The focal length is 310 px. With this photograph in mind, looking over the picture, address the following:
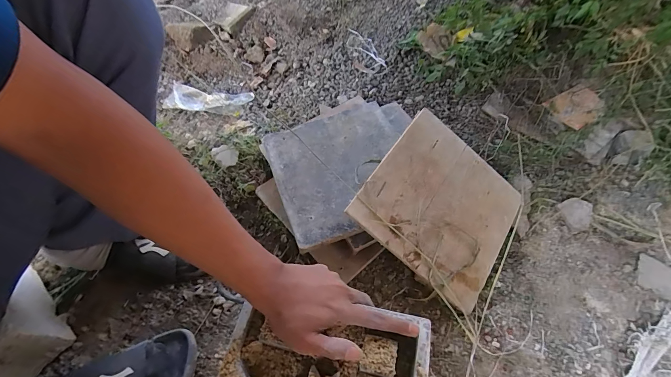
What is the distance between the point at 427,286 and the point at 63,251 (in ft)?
1.851

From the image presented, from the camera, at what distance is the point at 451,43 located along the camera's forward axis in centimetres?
77.9

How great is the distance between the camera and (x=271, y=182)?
0.605 metres

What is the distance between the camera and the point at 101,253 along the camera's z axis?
19.32 inches

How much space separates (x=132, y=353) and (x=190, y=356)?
7.8 centimetres

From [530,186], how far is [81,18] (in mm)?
686

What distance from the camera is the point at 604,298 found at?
49.2 cm

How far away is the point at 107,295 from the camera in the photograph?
0.530 meters

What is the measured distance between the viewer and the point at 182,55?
851 mm

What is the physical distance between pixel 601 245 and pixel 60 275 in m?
0.942

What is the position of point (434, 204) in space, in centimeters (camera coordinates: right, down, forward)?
(16.1, 2.5, 50.6)

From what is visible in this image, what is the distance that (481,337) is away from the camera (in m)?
0.471

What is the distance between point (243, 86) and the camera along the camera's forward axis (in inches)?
31.92

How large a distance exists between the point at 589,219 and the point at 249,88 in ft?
2.554

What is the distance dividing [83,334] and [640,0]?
4.001ft

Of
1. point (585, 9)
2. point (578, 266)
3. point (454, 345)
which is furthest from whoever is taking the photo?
point (585, 9)

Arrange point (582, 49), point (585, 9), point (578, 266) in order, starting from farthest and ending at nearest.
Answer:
point (582, 49), point (585, 9), point (578, 266)

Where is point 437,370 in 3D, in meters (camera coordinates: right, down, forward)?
(0.149, 0.267, 0.456)

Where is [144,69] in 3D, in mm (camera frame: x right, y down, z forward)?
(-194, -121, 316)

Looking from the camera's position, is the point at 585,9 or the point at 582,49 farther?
the point at 582,49

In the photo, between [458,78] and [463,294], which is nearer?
[463,294]

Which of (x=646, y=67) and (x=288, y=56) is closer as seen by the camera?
(x=646, y=67)

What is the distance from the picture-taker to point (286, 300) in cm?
34.8
